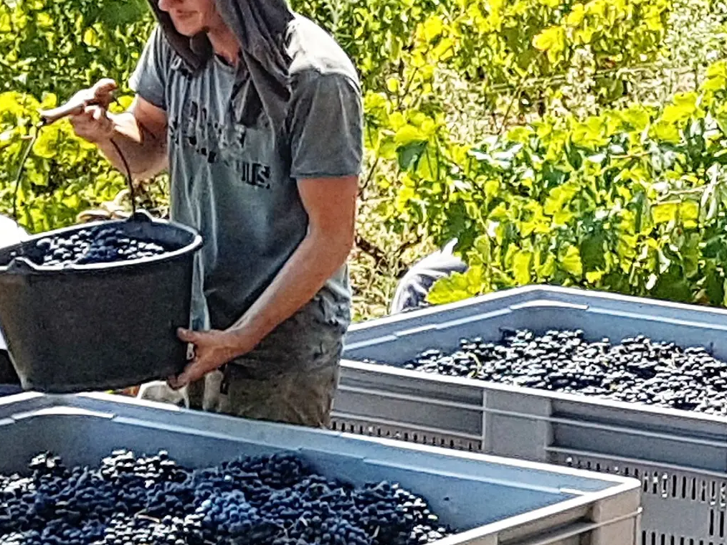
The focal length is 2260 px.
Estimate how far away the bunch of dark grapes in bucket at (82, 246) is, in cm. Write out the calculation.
Opposite edges: (16, 256), (159, 243)
Physical span ≈ 23.6 cm
Span in the image = sqrt((159 - 16)^2 + (256 - 243)^2) = 144 px
Depth = focal length * physical span / span in the image = 2260 * 23.6 / 144 = 370.4 cm
